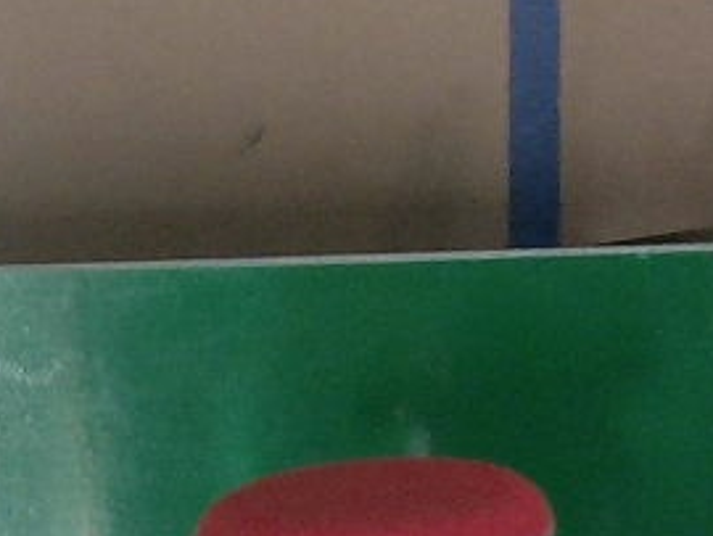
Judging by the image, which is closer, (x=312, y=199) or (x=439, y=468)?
(x=439, y=468)

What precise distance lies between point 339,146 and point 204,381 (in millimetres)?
84

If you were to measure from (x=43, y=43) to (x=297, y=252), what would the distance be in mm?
65

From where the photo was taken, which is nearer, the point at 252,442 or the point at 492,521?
the point at 492,521

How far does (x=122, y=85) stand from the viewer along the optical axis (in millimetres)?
246

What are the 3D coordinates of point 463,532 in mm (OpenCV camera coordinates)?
(12, 29, 134)

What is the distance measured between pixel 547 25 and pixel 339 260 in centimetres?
9.5

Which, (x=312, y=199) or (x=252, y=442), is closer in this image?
(x=252, y=442)

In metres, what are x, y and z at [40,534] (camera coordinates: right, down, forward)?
(-0.046, 0.039, 0.176)

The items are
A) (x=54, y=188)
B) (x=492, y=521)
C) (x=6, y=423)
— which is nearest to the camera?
(x=492, y=521)

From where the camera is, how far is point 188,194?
0.808 ft

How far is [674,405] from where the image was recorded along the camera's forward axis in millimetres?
180

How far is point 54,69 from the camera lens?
9.64 inches

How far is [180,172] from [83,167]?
1.9 cm

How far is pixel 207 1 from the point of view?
0.247m

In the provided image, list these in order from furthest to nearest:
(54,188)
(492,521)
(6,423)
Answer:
(54,188)
(6,423)
(492,521)

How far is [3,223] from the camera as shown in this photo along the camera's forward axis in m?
0.244

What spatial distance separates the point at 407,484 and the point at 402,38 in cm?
12.5

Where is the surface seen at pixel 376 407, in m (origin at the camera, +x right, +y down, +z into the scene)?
(0.003, 0.020, 0.178)

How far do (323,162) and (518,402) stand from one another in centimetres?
8.5

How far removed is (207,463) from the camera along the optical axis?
0.581ft

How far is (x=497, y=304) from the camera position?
0.179 m

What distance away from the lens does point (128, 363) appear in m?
0.176
